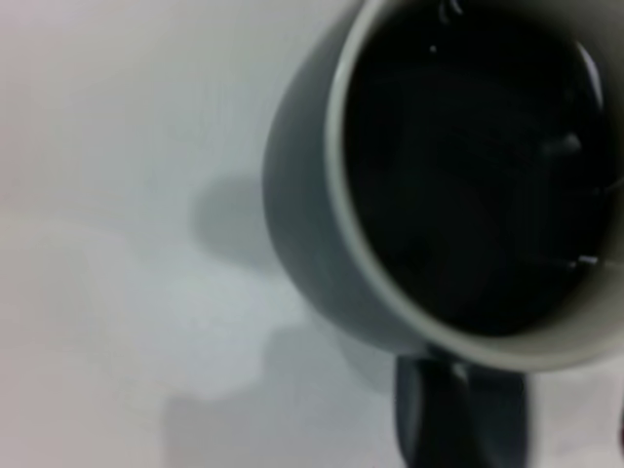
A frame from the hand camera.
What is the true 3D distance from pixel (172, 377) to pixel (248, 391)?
0.024 m
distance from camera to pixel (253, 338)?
0.188 m
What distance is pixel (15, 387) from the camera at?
0.176 m
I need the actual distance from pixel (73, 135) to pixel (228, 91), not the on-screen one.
0.049 m
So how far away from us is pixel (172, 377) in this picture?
0.184 m
